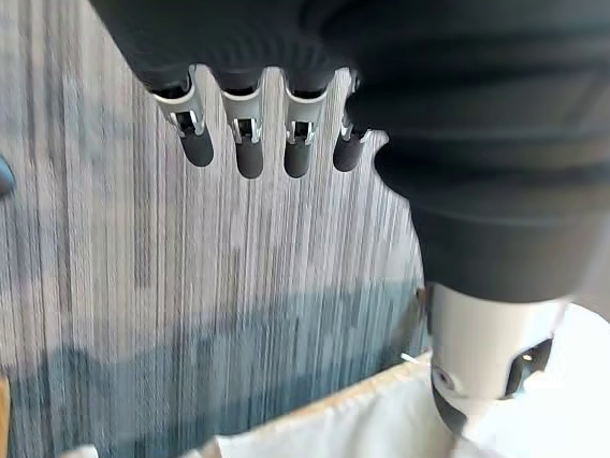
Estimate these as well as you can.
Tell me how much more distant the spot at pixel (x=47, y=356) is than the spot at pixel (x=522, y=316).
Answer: Around 40.7 cm, I think.
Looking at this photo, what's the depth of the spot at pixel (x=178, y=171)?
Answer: It's about 57.0 cm away.
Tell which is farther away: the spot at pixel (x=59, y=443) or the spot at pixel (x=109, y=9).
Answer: the spot at pixel (x=59, y=443)
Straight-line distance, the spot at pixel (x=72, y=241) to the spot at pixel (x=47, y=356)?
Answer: Estimated: 17.4 cm.
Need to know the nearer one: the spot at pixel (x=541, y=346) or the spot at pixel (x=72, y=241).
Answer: The spot at pixel (x=541, y=346), it seems.
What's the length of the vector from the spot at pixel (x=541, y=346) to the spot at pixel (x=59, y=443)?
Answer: I get 67.8 cm.
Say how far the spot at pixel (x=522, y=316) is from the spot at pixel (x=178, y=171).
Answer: I get 57.2 cm.
